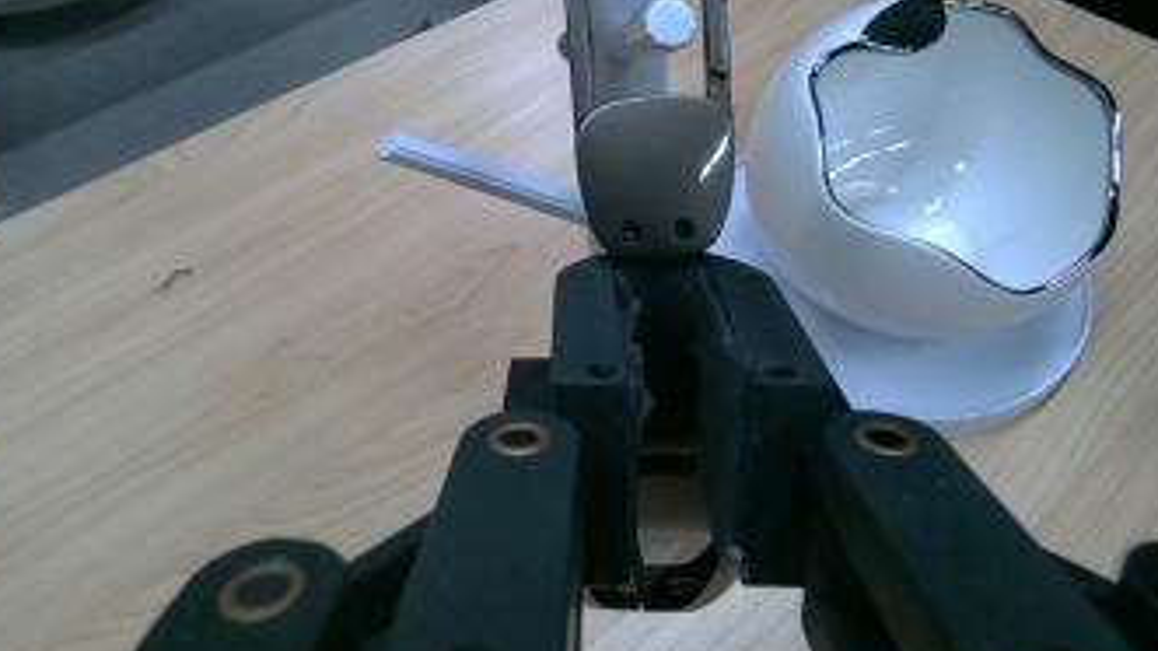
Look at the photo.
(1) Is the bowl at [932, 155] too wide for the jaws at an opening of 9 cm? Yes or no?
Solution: Yes.
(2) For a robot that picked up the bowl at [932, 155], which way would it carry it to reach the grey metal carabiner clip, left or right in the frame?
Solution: Left.
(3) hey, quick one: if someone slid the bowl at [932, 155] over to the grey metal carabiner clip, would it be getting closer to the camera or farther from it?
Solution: Closer.
